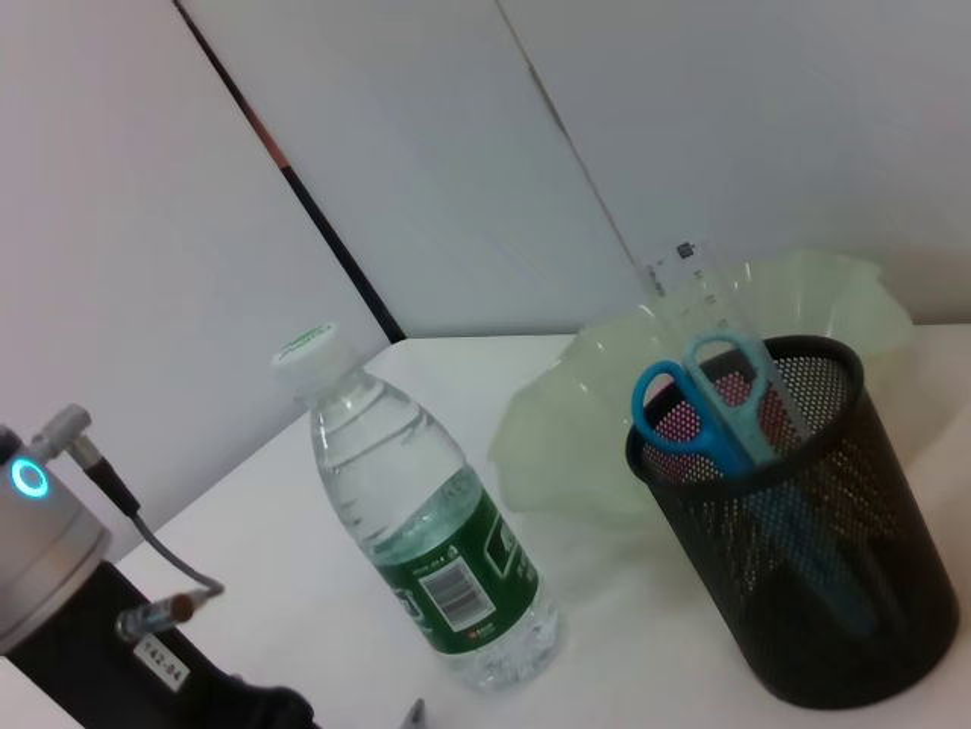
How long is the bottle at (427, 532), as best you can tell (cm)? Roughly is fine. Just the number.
18

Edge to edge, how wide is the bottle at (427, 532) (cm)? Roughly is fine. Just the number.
6

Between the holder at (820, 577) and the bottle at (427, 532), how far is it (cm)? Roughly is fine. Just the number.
15

